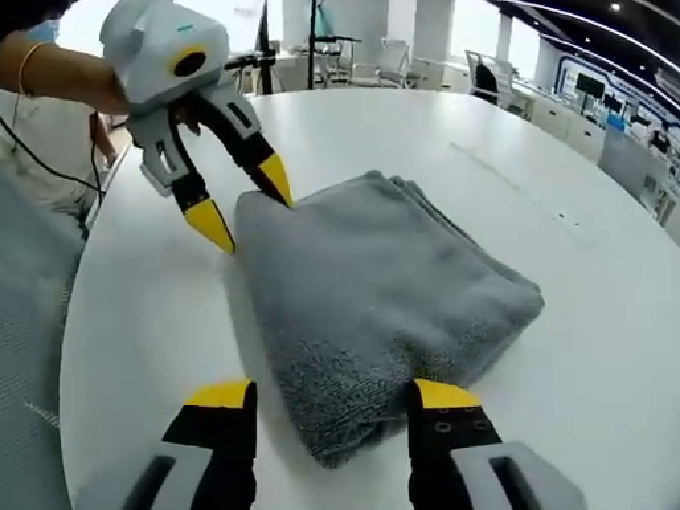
(1) What's the range from the camera to pixel (x=171, y=273)?
Solution: 201 mm
(2) What's the straight distance from pixel (x=171, y=273) over to pixel (x=250, y=51)?
Solution: 732 mm
(3) If I drew a straight line from pixel (x=468, y=203) to pixel (x=541, y=143), how long would it be?
Solution: 546 mm
